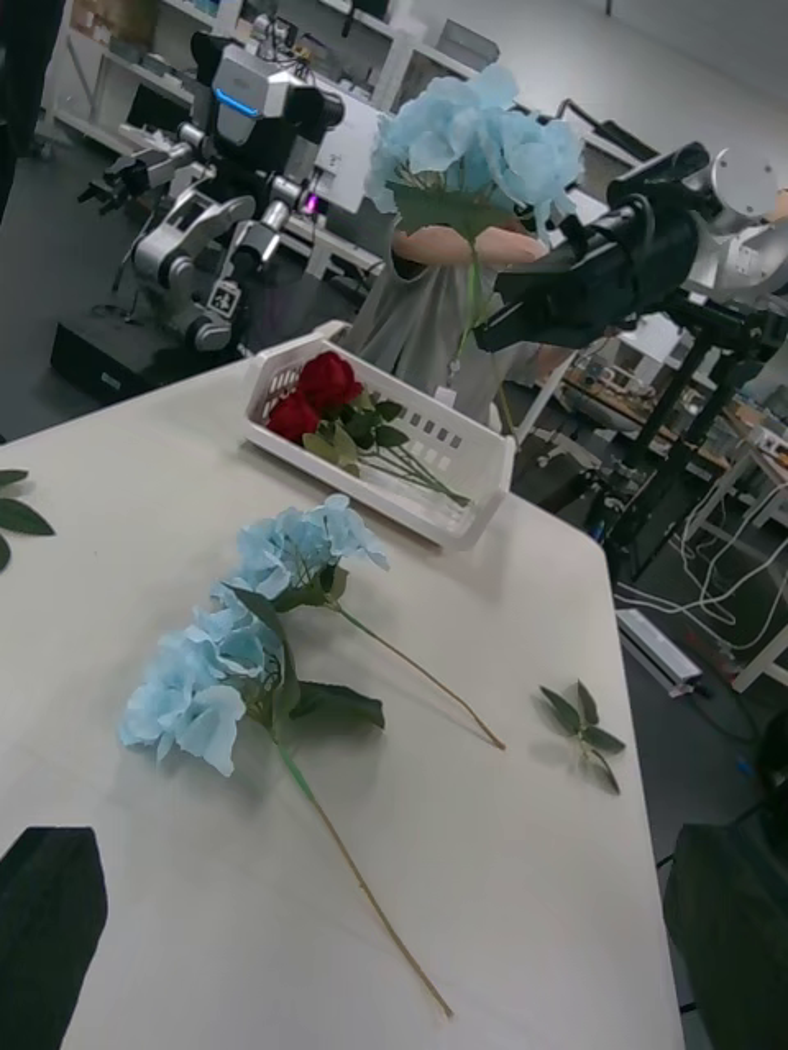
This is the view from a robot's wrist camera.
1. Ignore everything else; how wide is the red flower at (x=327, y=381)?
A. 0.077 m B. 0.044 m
A. 0.077 m
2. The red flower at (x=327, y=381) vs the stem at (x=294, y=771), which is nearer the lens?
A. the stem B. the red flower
A. the stem
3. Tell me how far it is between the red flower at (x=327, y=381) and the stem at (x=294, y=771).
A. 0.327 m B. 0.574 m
B. 0.574 m
